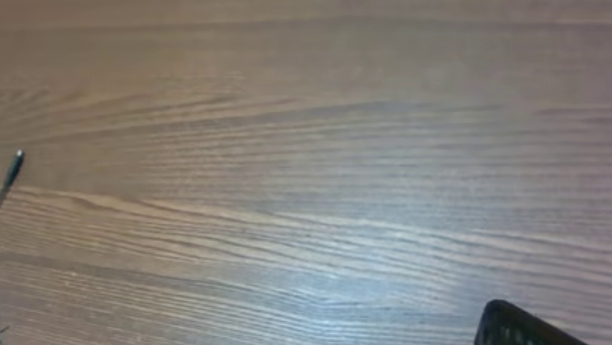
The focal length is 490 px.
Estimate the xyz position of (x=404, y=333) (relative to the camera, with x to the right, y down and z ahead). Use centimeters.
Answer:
(8.0, 13.3, 42.8)

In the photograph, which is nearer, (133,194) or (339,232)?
(339,232)

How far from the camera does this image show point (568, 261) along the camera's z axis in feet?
1.412

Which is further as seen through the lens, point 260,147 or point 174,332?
point 260,147

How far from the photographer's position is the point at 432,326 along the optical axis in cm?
42.7

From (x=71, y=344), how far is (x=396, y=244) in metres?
0.323

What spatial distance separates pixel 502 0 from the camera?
0.510m

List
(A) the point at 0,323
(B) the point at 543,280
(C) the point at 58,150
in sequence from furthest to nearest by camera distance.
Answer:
(C) the point at 58,150 > (A) the point at 0,323 > (B) the point at 543,280

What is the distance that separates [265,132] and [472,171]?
0.197 metres

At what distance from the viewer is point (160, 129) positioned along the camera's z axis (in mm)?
516

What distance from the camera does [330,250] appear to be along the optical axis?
0.456 m

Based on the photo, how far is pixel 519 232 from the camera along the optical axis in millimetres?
442

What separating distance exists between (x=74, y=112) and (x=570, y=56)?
516 mm

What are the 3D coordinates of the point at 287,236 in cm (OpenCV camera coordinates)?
(-1.8, 5.9, 46.3)

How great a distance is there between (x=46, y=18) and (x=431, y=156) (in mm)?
501

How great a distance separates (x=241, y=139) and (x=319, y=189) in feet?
0.318

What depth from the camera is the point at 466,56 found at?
0.497 meters

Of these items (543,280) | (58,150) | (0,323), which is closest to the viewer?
(543,280)

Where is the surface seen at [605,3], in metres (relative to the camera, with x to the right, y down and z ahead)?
(0.281, -0.161, 0.496)

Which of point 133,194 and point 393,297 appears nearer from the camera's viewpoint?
point 393,297

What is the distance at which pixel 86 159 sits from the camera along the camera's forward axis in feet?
1.694

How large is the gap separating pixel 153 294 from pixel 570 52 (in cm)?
45.4

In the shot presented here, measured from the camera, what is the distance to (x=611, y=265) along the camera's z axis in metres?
0.426
